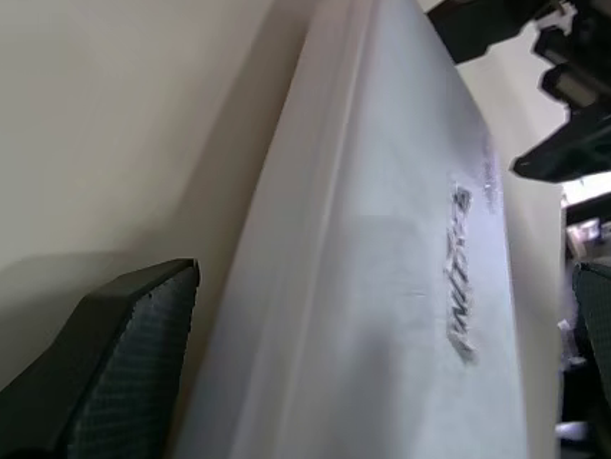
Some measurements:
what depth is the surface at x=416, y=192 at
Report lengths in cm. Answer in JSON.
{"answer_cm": 12.7}
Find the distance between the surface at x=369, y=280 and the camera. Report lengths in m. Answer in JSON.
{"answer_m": 0.101}
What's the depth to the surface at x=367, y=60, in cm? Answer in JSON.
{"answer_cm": 13.6}
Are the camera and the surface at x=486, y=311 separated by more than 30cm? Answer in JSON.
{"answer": false}
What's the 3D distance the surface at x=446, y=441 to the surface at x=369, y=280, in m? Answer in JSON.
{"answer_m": 0.035}
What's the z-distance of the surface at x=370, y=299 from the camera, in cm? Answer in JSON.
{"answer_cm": 9.9}
